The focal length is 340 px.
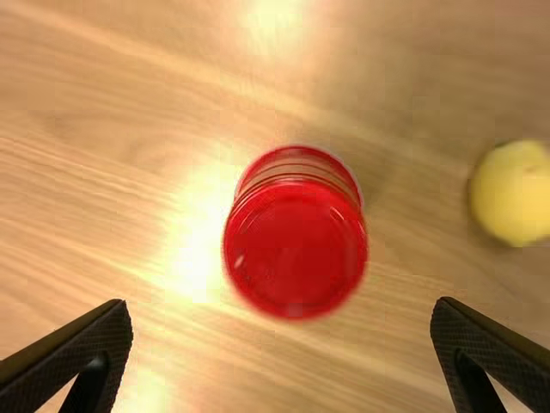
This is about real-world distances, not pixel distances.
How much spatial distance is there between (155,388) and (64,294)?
0.109 m

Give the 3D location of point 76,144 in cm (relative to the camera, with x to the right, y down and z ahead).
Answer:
(-15.4, -4.6, 25.4)

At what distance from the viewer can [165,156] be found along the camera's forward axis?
0.251 meters

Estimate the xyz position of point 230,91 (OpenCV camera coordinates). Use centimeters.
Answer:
(-3.4, -8.1, 24.0)

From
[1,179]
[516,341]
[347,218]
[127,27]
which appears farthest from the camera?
[1,179]

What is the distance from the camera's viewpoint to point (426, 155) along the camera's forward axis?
0.238 meters

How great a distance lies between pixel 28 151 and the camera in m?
0.257

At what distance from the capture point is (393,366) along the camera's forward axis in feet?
0.869

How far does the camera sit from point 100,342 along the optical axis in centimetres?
7.2

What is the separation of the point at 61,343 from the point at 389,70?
0.779ft

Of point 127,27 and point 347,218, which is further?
point 127,27

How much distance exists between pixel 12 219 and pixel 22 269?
0.042m

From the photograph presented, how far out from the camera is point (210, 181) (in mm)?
252

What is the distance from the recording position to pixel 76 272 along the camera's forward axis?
0.270 m

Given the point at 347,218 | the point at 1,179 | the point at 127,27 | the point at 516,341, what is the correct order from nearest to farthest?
1. the point at 516,341
2. the point at 347,218
3. the point at 127,27
4. the point at 1,179

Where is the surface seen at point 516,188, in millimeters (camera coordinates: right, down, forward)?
(142, -10, 199)

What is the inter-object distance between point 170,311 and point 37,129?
6.83 inches

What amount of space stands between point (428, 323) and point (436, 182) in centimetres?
10.8

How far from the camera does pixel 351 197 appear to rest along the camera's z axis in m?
0.147

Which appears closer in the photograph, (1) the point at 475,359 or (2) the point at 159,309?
(1) the point at 475,359

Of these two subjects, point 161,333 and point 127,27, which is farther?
point 161,333

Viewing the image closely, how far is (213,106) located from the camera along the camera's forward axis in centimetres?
24.3

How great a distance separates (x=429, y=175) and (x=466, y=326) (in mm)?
188
